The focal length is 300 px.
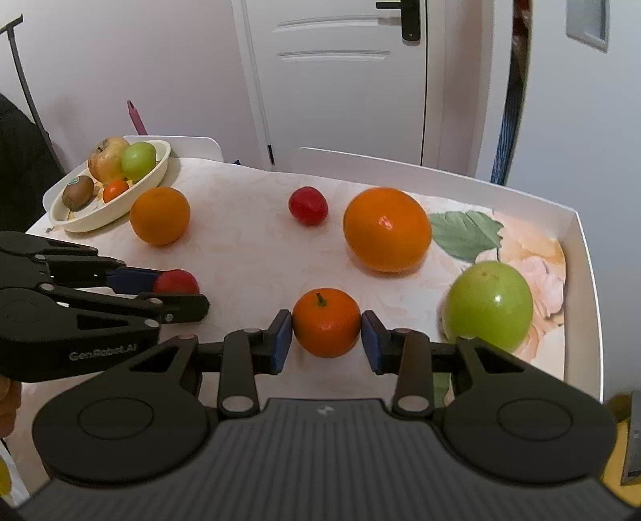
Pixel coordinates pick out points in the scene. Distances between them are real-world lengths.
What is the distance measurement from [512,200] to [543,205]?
2.7cm

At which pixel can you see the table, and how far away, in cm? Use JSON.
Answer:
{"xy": [240, 249], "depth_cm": 23.4}

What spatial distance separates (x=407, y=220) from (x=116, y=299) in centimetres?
16.5

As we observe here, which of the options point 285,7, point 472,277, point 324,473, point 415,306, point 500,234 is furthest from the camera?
point 285,7

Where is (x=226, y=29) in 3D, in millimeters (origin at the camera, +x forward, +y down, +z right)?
(977, -934, -419)

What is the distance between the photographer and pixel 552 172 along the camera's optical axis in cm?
22.9

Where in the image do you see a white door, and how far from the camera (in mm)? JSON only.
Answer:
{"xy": [341, 80], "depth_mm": 1034}

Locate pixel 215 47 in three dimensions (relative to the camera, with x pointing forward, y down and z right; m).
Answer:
(0.972, -0.832, -0.452)

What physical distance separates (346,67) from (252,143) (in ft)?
2.067

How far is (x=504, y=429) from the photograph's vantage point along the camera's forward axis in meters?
0.043

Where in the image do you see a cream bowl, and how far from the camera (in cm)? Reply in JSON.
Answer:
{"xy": [154, 176], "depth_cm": 29.9}

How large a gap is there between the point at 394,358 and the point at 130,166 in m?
0.371

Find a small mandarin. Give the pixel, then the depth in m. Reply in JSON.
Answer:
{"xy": [327, 322], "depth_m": 0.128}

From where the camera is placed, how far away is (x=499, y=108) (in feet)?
0.731

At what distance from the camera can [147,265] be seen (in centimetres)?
22.7

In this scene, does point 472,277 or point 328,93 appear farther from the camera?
point 328,93

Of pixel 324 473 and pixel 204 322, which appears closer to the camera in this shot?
pixel 324 473

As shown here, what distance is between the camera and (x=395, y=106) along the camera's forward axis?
1005 millimetres

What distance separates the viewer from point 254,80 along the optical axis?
1188 millimetres

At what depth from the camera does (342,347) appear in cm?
13.0

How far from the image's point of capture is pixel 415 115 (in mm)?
995

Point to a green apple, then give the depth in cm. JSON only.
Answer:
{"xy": [489, 305], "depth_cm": 12.5}
